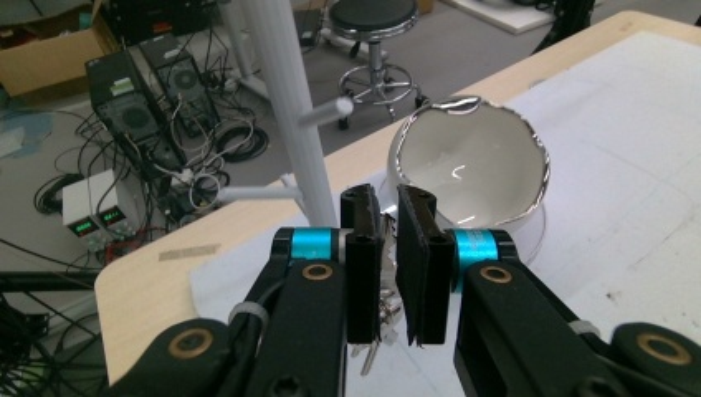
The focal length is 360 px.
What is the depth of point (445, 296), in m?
0.080
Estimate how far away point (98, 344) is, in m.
0.973
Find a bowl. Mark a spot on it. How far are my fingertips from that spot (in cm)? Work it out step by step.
Where the fingertips would meet: pixel (381, 222), depth ≈ 11.4 cm
Bowl: pixel (468, 153), depth ≈ 36.1 cm
Forward = object depth − fingertip depth = 36.1 − 11.4 = 24.7 cm
Right of the fingertips ≈ 10.9 cm
Down from the fingertips ≈ -5.3 cm
Total distance = √(forward² + right² + down²) = √(24.7² + 10.9² + (-5.3)²) = 27.5 cm
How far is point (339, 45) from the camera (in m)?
2.025
